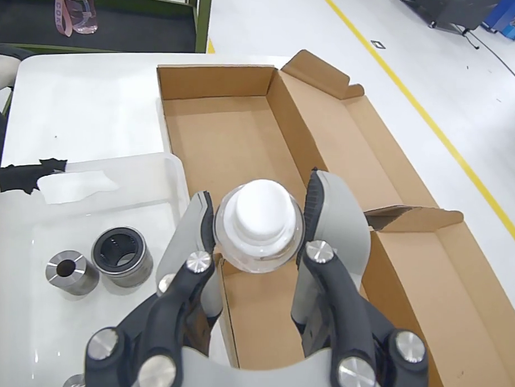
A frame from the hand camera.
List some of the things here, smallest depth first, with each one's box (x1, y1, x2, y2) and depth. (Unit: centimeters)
1. metal cylinder: [45, 250, 99, 296]; 27.5 cm
2. metal cylinder: [92, 227, 153, 288]; 31.0 cm

